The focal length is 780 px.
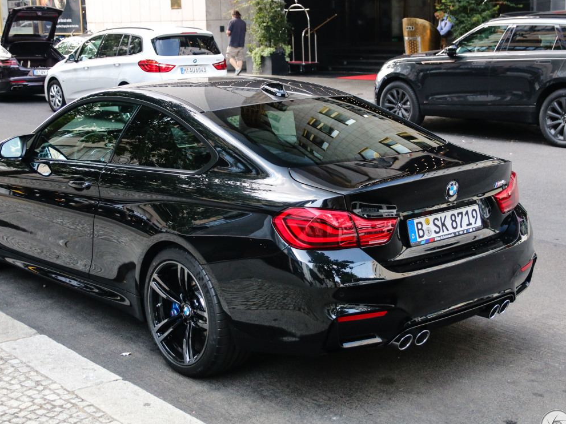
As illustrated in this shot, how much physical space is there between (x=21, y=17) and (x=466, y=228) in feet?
53.7

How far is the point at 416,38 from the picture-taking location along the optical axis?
2126cm

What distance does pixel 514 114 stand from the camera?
11.5 meters

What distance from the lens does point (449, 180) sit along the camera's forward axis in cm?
385

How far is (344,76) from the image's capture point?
22616mm

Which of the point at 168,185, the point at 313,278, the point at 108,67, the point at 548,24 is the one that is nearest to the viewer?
the point at 313,278

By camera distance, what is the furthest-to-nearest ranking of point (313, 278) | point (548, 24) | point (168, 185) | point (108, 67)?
point (108, 67) > point (548, 24) > point (168, 185) > point (313, 278)

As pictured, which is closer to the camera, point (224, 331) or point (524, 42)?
point (224, 331)

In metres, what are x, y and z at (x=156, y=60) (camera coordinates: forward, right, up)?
(14.55, -2.36, 2.83)

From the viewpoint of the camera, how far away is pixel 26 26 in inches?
746

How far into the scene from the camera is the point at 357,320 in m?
3.54

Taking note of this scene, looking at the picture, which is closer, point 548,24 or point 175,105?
point 175,105

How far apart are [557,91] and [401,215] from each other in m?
8.24

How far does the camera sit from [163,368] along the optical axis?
4.26 m

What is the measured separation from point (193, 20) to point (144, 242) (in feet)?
77.0

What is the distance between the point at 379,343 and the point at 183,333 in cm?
114

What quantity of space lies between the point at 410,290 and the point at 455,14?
16.2 meters

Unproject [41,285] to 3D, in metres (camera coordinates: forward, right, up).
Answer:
(5.76, -1.78, -0.55)

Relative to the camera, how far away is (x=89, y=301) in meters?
5.40

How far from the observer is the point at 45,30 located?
19050 mm

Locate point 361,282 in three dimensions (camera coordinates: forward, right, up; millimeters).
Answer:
(3512, 348, -313)

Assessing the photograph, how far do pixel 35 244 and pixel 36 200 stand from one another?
318mm

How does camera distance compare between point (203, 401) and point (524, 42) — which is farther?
point (524, 42)
